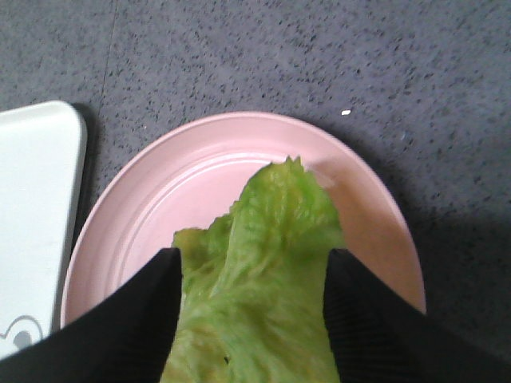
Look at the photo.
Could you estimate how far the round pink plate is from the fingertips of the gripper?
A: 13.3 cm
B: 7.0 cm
A
